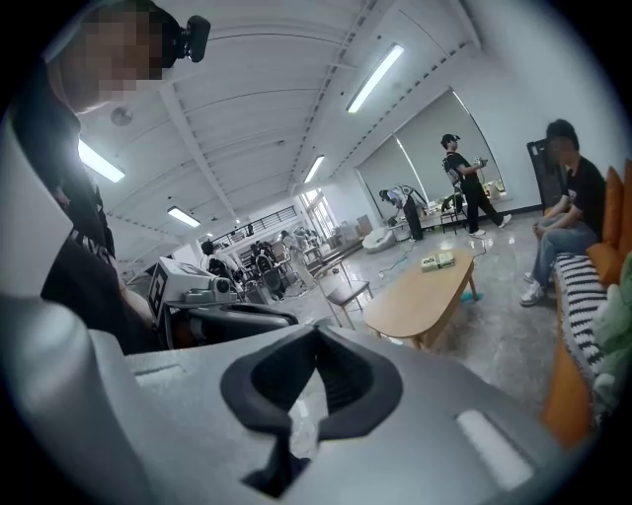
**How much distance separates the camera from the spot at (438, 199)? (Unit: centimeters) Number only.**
289.6

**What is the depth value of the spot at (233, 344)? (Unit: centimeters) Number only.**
6.7

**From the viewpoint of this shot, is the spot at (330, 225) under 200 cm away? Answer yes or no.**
no

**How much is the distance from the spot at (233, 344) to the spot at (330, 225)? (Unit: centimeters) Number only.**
491.0

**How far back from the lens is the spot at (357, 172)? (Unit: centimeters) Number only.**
470.7

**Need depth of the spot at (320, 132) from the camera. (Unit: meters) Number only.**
2.366

